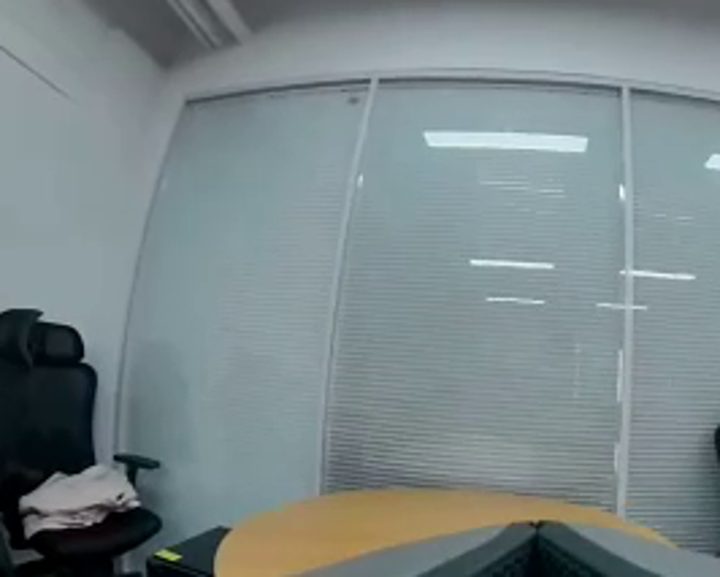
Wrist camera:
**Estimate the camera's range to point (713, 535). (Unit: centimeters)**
89cm

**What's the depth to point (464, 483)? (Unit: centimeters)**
130cm

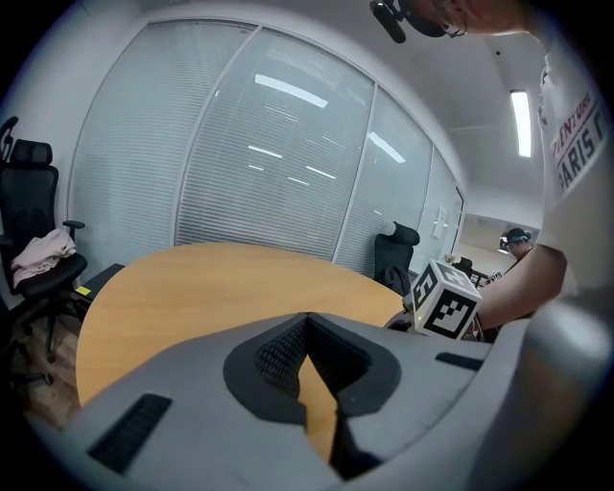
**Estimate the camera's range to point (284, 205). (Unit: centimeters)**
88cm

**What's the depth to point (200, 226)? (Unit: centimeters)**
73cm

